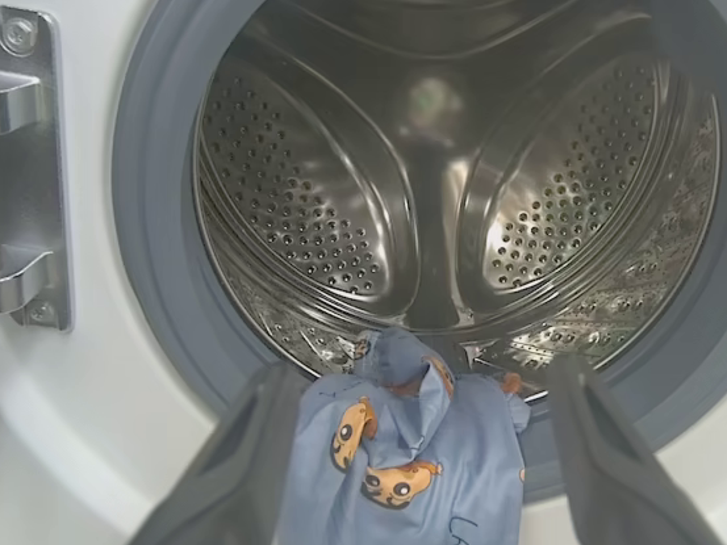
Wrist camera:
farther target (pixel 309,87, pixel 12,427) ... pixel 309,87
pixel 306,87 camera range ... 61.8 centimeters
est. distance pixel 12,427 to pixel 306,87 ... 40.0 centimeters
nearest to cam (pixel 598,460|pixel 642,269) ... pixel 598,460
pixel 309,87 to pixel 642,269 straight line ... 36.6 centimeters
